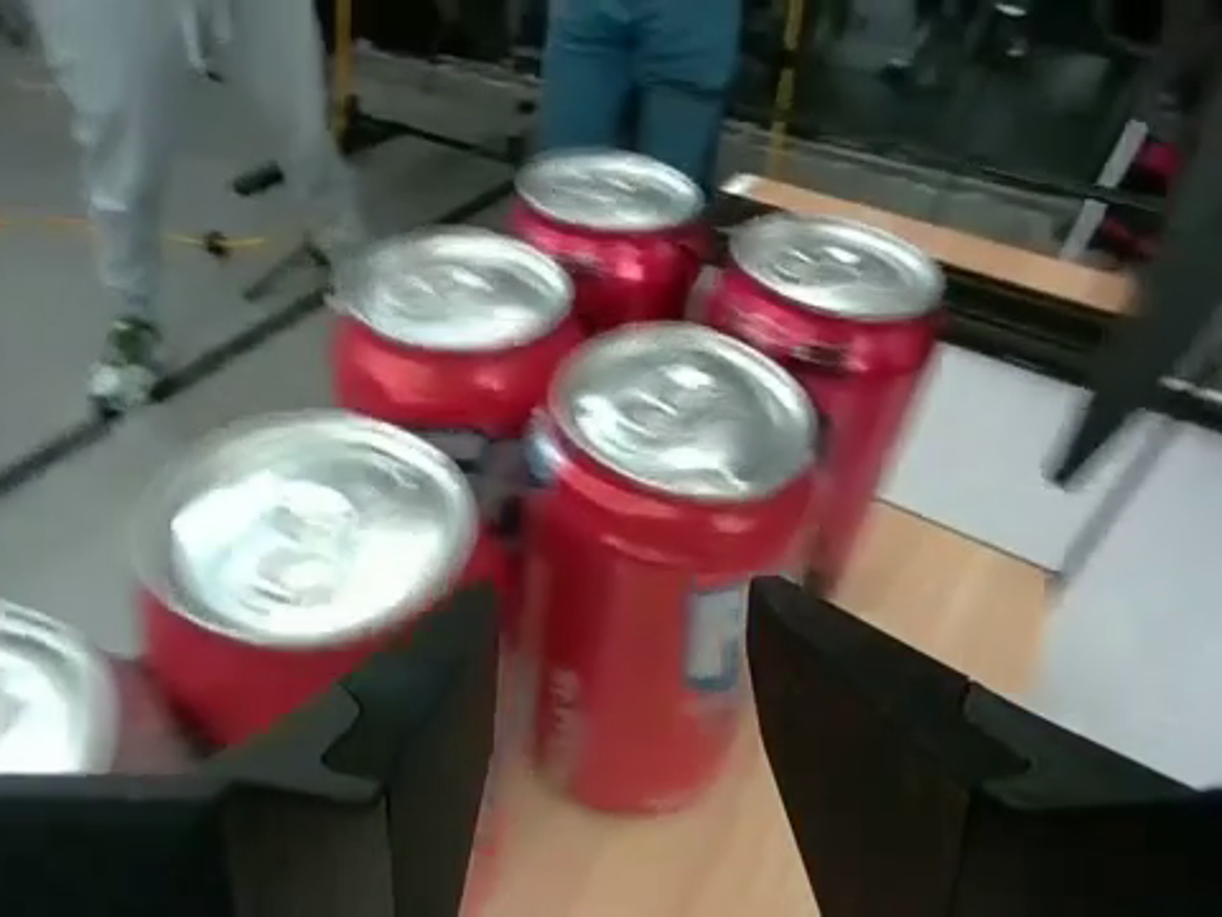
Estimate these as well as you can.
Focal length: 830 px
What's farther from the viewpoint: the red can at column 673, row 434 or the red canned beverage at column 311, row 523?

the red can

